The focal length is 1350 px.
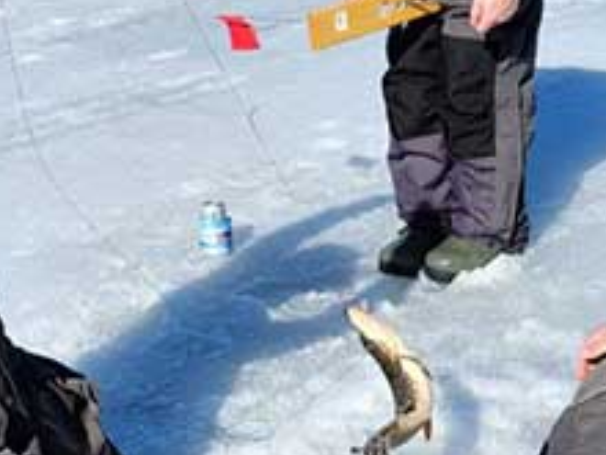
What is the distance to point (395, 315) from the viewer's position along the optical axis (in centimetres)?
395

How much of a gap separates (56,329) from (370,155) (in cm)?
163

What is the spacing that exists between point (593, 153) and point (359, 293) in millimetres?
1376

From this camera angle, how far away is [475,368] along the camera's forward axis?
3.61 metres

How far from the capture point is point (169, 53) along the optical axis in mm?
6477

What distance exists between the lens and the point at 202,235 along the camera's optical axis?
436cm

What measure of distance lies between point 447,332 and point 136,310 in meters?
0.94

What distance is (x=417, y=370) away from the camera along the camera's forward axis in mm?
2902

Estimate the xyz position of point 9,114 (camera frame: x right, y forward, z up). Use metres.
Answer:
(-1.26, 5.75, 0.48)

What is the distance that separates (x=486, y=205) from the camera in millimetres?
4148

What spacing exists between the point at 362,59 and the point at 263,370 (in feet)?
9.38

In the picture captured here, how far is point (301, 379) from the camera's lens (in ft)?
11.9

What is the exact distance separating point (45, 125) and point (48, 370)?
2.79 meters

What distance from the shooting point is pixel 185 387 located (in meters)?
3.63

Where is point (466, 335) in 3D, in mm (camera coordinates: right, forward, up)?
(455, 3794, -298)

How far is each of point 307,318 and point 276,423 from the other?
0.63m

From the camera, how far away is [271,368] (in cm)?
370

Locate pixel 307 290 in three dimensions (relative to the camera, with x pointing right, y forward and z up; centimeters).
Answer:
(1, 416, -19)
